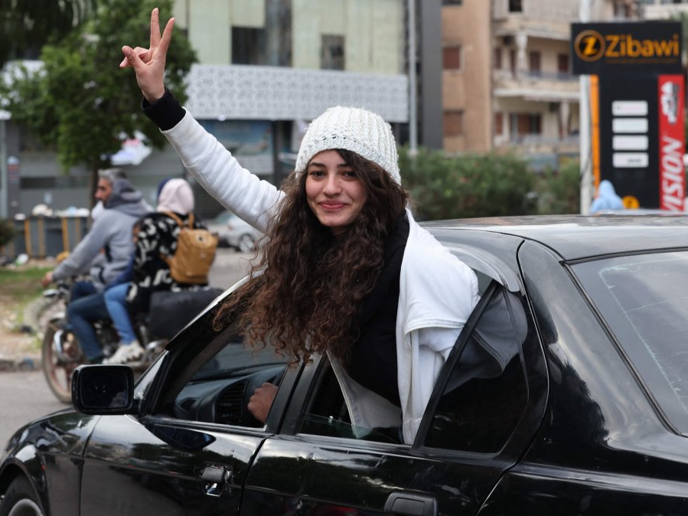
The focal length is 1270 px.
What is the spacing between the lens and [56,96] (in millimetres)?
25889

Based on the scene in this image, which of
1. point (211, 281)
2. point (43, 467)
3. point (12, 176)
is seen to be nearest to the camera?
point (43, 467)

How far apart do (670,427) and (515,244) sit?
25.8 inches

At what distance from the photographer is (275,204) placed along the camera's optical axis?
3.63m

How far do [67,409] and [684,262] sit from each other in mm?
2489

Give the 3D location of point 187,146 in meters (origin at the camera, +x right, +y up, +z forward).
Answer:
(-0.45, 0.32, 3.69)

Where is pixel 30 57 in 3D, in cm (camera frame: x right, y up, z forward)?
(-1081, 694, 4393)

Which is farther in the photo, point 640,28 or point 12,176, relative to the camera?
point 12,176

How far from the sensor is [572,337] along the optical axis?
249 cm

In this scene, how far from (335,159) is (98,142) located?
22.9 m

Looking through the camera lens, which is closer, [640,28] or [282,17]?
[640,28]

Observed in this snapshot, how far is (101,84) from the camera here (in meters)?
25.7

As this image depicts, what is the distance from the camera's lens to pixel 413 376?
280cm

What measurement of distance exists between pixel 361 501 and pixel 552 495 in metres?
0.56

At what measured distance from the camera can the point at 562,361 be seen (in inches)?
97.2

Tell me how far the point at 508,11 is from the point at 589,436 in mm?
61549

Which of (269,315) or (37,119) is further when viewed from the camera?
(37,119)

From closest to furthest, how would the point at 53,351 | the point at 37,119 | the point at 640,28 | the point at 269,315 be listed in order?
the point at 269,315, the point at 53,351, the point at 640,28, the point at 37,119

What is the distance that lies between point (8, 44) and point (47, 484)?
20.0m

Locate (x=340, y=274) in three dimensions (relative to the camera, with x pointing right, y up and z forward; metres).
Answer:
(-0.01, -0.04, 3.11)

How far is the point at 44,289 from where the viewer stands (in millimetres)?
21116

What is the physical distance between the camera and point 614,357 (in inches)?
95.9

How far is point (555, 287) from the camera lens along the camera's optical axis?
2.60 metres
